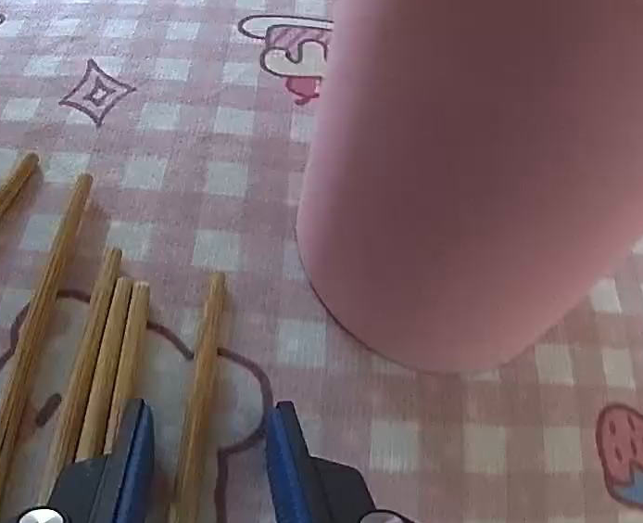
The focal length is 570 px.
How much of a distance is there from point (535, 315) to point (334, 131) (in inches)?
2.27

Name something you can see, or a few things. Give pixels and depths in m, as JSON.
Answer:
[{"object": "pink-and-white checked tablecloth", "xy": [626, 377], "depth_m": 0.149}]

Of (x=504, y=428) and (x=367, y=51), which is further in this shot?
(x=504, y=428)

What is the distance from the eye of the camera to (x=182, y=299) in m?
0.138

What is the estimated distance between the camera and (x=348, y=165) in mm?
109

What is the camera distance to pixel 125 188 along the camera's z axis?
0.153 meters

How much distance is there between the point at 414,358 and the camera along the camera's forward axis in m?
0.136

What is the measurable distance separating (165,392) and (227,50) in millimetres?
126

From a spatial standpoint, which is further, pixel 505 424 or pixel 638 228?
pixel 505 424

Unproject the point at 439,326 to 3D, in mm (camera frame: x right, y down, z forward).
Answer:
(26, 14, 123)

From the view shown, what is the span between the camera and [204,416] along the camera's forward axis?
4.82 inches

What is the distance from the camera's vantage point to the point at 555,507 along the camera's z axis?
12.6 centimetres

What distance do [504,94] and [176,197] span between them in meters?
0.105

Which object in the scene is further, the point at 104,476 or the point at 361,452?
the point at 361,452

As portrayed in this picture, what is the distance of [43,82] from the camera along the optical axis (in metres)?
0.172

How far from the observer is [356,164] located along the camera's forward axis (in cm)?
10.7

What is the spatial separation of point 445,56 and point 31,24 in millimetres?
184

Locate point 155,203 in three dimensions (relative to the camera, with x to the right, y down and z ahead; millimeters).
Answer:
(-45, -16, 153)
